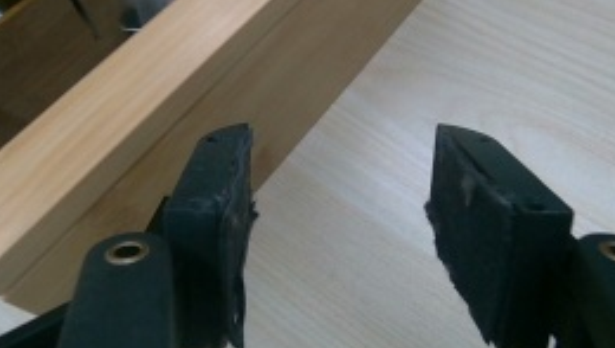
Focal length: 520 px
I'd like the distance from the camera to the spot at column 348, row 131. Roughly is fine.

0.22 metres

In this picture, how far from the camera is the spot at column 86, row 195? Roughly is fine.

0.13 metres

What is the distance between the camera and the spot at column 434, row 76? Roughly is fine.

0.24 metres

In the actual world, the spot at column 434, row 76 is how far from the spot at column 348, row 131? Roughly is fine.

0.05 metres

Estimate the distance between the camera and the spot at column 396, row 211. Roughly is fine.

0.21 metres

